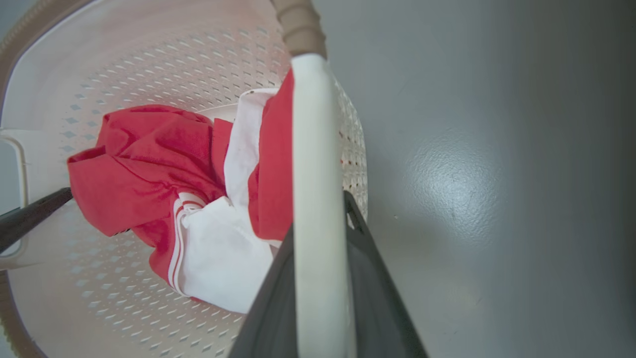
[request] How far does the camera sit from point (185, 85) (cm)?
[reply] It's about 19.7 centimetres away.
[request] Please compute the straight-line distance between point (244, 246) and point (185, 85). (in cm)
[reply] 14.1 centimetres or so.
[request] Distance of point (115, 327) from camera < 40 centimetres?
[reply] yes
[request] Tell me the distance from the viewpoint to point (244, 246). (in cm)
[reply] Somewhere near 16.2 centimetres.
